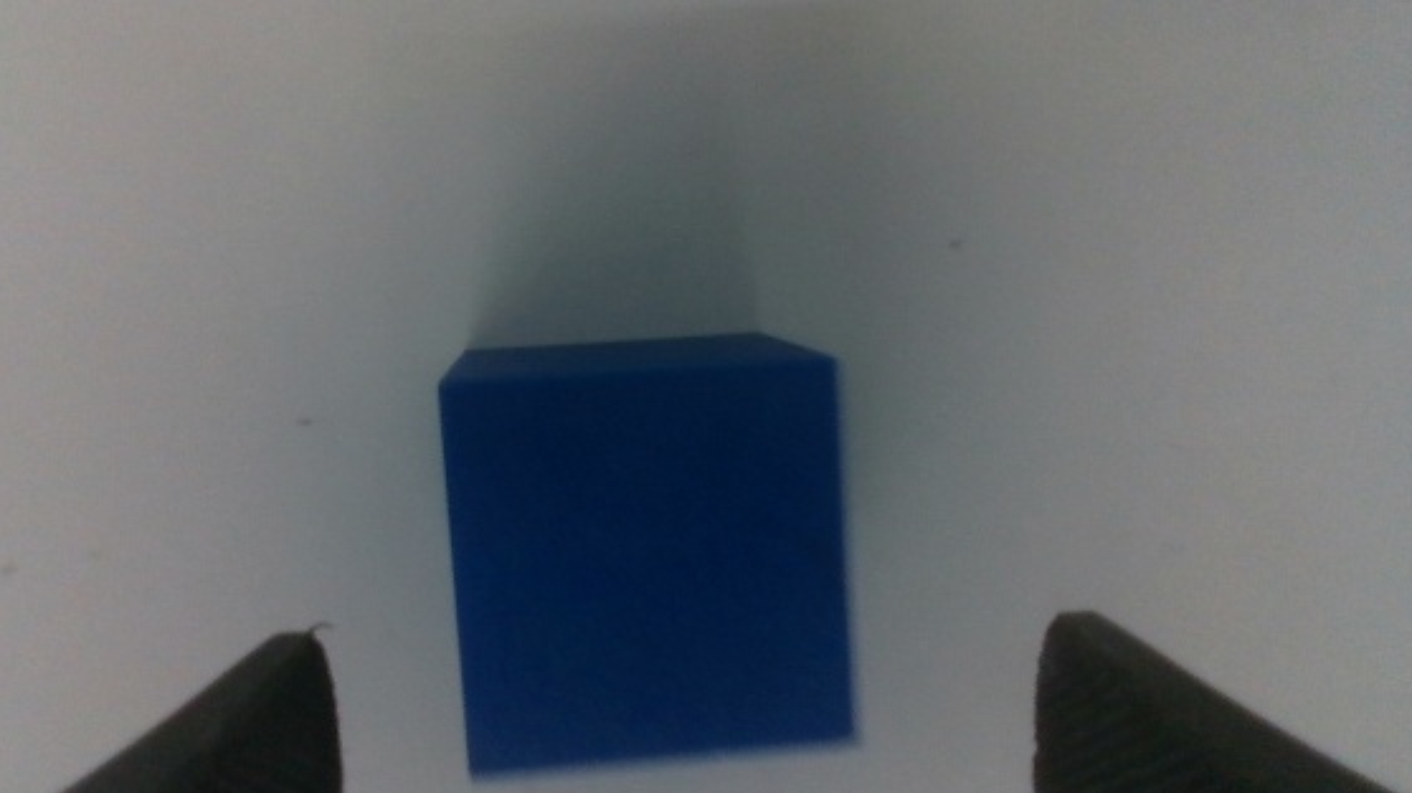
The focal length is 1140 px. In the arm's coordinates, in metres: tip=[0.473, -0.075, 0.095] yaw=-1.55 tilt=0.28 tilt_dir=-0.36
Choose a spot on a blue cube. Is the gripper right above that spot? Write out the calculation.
Blue cube: pixel (647, 556)
Spot straight below the gripper: (664, 621)
Offset right in the image: about -0.002 m
Offset up in the image: about 0.008 m
Image right, in the arm's axes = (cos(yaw), sin(yaw)) = (cos(-1.55), sin(-1.55)) = (0.021, -1.000)
Image up, in the arm's axes = (-sin(yaw), cos(yaw)) = (1.000, 0.021)
Move = offset right * image right + offset up * image up = -0.002 * (0.021, -1.000) + 0.008 * (1.000, 0.021) = (0.008, 0.002) m
New position = tip + move = (0.473, -0.075) + (0.008, 0.002) = (0.481, -0.073) m
Length of the move = sqrt(0.008^2 + 0.002^2) = 0.008 m
Lined up (within 0.02 m)? 0.008 < 0.02, so yes
